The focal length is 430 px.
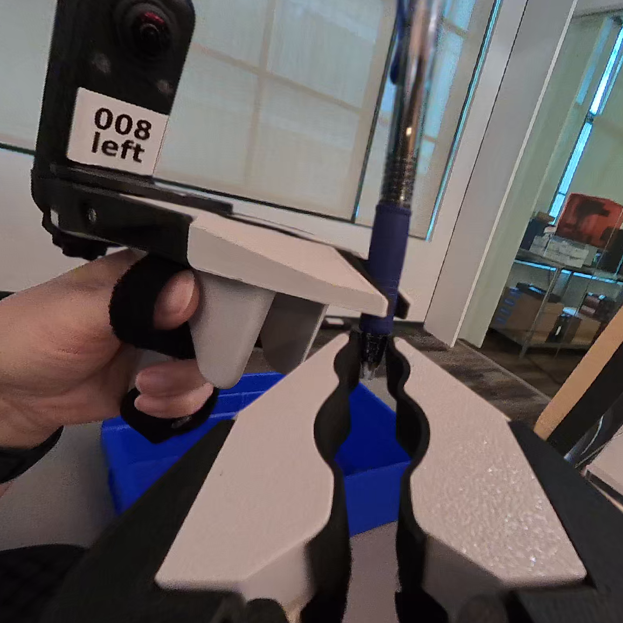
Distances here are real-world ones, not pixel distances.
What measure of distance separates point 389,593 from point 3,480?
0.329 metres

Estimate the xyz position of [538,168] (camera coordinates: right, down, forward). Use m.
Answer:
(1.771, -1.080, 3.276)

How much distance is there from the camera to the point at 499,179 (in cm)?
322.3

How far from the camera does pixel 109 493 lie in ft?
1.507

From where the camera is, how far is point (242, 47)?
2687 mm

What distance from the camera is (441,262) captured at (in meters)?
3.669

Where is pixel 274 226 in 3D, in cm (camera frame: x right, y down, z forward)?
(-1.2, -3.2, 18.0)

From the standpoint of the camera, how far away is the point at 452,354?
3.388 meters

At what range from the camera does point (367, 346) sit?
13.7 centimetres

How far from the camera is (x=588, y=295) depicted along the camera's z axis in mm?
3939

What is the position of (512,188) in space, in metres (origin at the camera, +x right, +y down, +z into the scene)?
(1.609, -0.947, 3.362)

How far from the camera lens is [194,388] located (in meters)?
0.204

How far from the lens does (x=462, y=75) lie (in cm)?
323.4

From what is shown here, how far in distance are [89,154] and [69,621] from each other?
0.648ft

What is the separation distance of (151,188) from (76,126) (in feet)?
0.162
